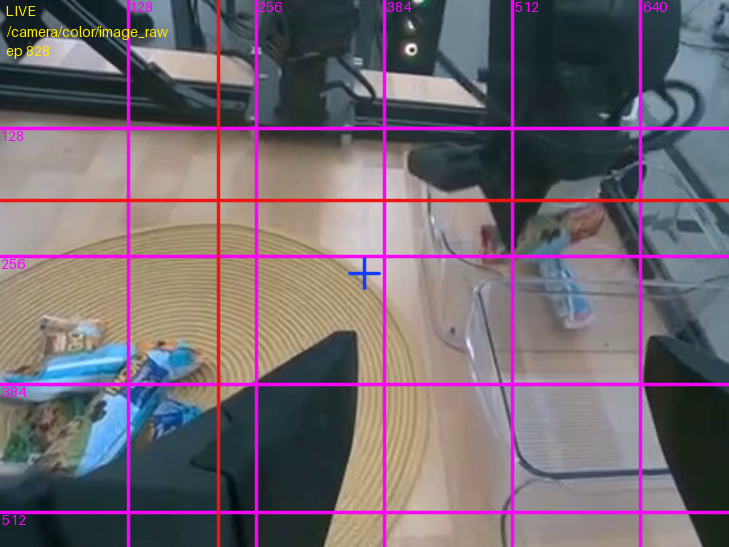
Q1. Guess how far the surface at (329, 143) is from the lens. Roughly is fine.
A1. 28 inches

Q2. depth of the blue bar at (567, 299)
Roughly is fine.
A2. 20 inches

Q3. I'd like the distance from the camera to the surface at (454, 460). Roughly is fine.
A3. 16 inches

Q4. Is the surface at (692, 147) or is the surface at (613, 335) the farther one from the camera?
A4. the surface at (692, 147)

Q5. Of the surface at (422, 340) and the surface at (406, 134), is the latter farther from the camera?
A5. yes

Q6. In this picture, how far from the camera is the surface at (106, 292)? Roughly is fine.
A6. 20 inches

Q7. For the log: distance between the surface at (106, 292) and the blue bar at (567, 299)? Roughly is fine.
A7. 15 inches

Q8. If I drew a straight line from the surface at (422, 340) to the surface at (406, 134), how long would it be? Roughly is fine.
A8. 13 inches

